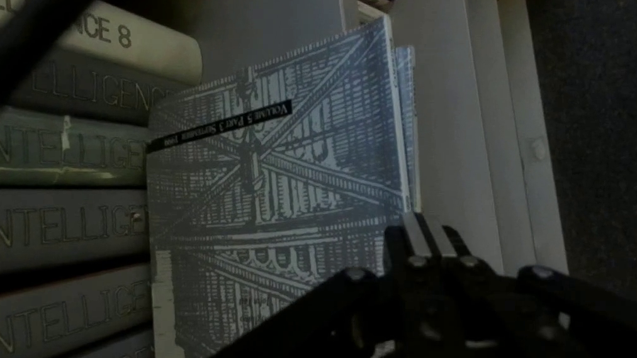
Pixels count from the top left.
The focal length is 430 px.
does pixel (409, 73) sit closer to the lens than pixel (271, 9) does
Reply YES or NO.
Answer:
YES
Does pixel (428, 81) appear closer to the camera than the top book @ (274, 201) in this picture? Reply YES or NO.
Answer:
NO
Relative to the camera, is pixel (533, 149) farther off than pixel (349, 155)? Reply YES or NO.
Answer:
YES
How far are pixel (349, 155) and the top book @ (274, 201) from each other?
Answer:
5.1 cm
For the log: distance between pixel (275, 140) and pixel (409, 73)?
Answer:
7.7 cm
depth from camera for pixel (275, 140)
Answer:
22.9 cm
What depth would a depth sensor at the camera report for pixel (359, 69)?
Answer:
20.2 cm
